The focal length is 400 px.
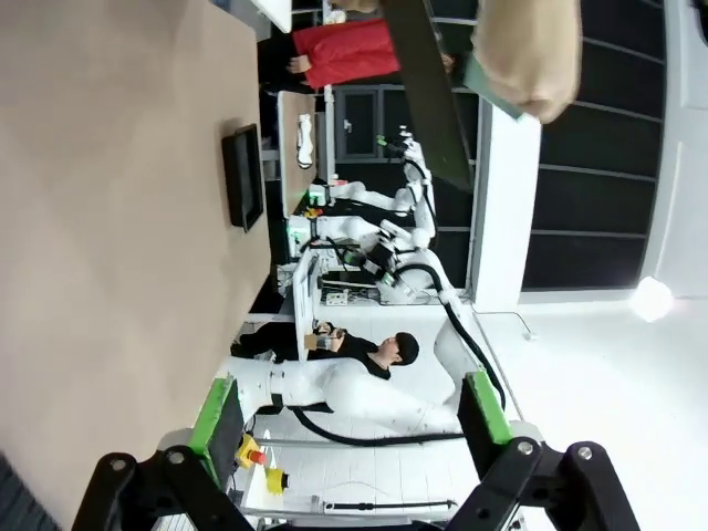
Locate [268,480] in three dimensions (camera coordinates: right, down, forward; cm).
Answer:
(-28.4, 69.7, 119.4)

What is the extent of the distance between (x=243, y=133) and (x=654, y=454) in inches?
161.36

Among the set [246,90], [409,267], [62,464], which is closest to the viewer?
[62,464]

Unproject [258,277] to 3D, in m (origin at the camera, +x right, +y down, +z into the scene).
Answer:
(-0.216, 0.013, 0.893)

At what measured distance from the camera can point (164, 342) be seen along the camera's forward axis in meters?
0.439

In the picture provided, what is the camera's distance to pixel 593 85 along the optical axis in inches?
156.00

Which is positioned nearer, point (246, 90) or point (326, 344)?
point (246, 90)

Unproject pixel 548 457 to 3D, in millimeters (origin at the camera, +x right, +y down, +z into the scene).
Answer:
(55, 52, 95)

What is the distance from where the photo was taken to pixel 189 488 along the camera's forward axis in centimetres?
8.2

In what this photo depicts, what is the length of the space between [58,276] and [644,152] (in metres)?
6.055

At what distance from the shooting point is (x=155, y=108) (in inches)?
15.78

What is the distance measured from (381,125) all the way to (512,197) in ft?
5.800

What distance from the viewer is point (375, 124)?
176.58 inches

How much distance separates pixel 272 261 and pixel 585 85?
443.5 cm

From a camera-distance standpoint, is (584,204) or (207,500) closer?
(207,500)

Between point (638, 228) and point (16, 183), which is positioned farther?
point (638, 228)

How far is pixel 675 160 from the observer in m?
4.028

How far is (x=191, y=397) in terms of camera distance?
51.0 cm

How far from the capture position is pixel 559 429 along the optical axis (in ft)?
10.546

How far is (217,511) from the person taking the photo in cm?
7.7

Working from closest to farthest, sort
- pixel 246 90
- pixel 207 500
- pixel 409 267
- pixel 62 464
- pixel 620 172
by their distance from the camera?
1. pixel 207 500
2. pixel 62 464
3. pixel 246 90
4. pixel 409 267
5. pixel 620 172

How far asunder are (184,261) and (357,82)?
435.5 centimetres

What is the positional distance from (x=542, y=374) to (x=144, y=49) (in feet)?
14.599
